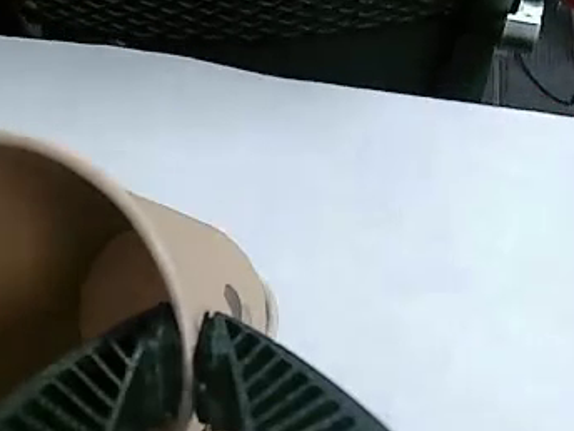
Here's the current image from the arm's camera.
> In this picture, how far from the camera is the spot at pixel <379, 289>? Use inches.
15.0 in.
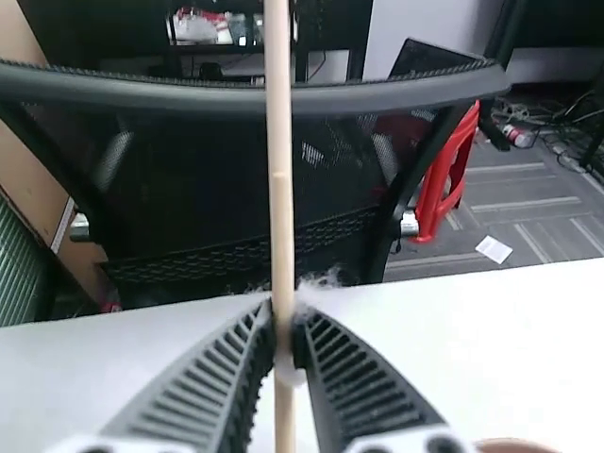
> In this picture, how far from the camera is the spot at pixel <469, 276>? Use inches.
17.1 in.
